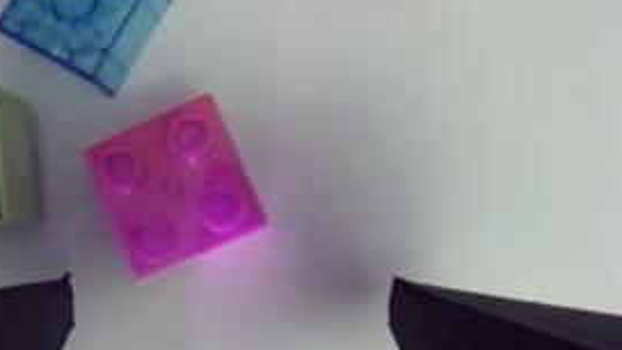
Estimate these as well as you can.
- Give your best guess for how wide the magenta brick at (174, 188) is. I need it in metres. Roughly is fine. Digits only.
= 0.03
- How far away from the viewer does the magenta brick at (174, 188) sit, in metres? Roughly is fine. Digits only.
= 0.11
